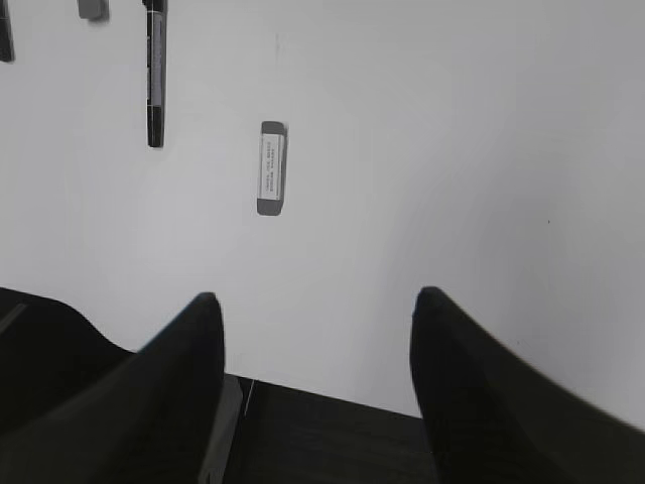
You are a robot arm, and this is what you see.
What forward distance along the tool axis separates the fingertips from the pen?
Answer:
0.255 meters
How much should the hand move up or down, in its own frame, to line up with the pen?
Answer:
up: 0.028 meters
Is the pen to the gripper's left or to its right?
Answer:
left
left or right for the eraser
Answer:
left
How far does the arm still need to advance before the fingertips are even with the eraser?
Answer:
0.227 meters
